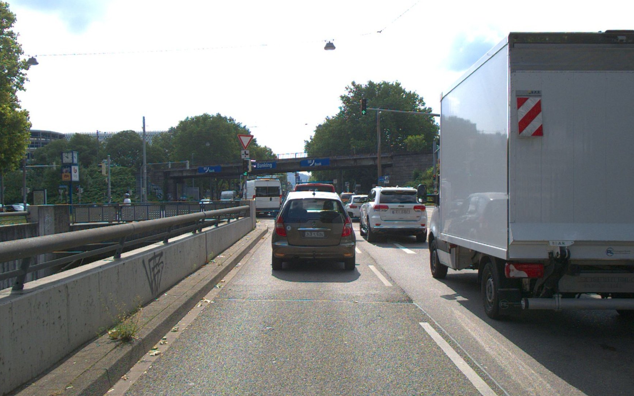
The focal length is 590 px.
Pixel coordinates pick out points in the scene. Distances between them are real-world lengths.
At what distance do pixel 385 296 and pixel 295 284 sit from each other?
179 centimetres

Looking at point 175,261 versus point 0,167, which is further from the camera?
point 0,167

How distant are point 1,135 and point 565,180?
3910cm

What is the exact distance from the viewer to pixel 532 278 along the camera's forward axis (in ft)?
22.0

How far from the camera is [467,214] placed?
796cm

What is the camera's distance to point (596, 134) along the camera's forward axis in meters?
6.50

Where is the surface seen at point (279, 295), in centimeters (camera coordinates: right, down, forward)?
(-58, 144, 908)

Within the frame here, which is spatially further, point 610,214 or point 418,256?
point 418,256

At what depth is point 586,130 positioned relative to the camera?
6.52m

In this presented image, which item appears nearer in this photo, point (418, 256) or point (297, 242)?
point (297, 242)

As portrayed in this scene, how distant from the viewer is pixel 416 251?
53.0 feet

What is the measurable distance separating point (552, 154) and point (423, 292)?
3604 mm

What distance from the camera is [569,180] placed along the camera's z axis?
21.3 feet

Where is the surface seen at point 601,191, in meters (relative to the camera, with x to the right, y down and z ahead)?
(3.13, -0.06, 6.49)

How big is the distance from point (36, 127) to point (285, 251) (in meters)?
33.7

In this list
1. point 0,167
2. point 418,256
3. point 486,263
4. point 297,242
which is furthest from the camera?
point 0,167

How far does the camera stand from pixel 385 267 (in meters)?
12.6

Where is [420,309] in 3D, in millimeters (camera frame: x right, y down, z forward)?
(1424, 1465, 8106)

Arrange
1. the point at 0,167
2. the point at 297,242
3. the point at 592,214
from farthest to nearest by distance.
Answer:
1. the point at 0,167
2. the point at 297,242
3. the point at 592,214

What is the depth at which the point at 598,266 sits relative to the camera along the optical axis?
7161 millimetres

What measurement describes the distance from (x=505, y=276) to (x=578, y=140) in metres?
1.89

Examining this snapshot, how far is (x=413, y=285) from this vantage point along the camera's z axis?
10200mm

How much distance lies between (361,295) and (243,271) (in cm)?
351
